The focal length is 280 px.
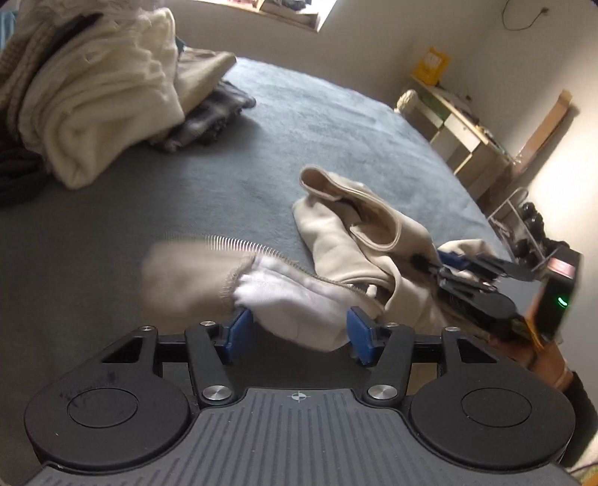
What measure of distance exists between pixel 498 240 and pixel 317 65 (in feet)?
4.45

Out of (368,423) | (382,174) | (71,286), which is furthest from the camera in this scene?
(382,174)

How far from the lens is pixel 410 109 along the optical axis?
114.0cm

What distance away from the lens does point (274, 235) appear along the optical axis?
1.178ft

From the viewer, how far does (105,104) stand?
24.1 centimetres

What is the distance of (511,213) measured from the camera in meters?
1.34

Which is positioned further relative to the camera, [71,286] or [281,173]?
[281,173]

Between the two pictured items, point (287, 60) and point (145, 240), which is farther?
point (287, 60)

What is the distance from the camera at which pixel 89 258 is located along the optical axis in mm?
232

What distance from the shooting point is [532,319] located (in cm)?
18.3

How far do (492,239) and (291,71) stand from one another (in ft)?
2.94

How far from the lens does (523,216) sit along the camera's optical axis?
3.807ft

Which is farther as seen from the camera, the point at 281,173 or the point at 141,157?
the point at 281,173

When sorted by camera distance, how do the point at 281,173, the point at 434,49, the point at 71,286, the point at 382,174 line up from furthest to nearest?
the point at 434,49 > the point at 382,174 > the point at 281,173 > the point at 71,286

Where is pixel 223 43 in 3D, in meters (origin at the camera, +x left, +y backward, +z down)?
(0.417, -1.165, -1.096)

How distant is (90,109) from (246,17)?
4.414 ft

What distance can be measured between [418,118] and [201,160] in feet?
5.38

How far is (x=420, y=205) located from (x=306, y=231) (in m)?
0.38

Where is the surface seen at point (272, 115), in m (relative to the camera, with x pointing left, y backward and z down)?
(0.063, -0.568, -0.291)

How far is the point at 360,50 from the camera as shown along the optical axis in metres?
1.36

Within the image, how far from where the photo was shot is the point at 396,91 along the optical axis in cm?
161.9

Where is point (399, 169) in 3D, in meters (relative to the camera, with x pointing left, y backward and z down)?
(-0.258, -0.673, -0.199)

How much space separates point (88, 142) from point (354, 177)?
47.0cm
